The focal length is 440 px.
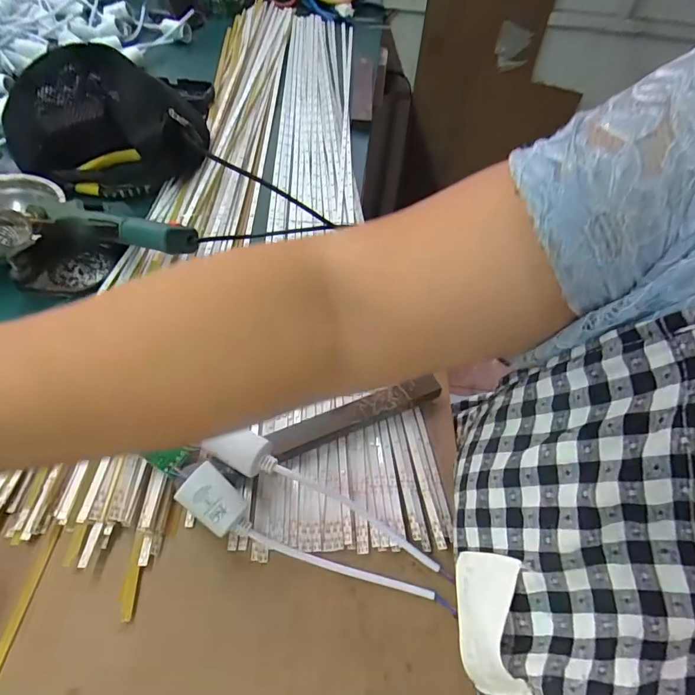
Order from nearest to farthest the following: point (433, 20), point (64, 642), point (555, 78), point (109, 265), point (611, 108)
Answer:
point (611, 108) < point (64, 642) < point (109, 265) < point (433, 20) < point (555, 78)

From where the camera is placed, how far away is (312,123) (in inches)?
23.57

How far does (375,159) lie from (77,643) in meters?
1.166

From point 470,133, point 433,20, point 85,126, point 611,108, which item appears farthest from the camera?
point 470,133

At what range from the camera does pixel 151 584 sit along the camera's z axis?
29.4 centimetres

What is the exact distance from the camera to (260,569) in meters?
0.301

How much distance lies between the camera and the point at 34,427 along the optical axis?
184 mm

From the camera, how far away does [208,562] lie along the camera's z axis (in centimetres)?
30.3

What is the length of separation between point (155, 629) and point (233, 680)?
0.059 meters

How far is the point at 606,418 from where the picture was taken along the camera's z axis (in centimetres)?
18.7

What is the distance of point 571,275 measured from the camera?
182 mm

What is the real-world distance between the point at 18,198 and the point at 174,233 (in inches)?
8.68

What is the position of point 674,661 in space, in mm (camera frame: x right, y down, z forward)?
(111, 106, 150)

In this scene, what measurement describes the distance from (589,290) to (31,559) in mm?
373

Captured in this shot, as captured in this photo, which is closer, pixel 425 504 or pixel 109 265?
pixel 425 504

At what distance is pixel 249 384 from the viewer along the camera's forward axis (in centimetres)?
21.9

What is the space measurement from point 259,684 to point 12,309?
0.392 m

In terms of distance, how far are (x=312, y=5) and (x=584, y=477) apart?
2.649 feet

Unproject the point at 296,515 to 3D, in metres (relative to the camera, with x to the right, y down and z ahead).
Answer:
(-0.037, 0.122, 0.323)

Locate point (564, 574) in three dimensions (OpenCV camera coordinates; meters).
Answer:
(0.093, 0.098, 0.191)

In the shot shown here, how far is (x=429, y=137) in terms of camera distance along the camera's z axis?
44.48 inches

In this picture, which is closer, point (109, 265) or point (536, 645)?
point (536, 645)

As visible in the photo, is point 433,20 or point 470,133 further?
point 470,133
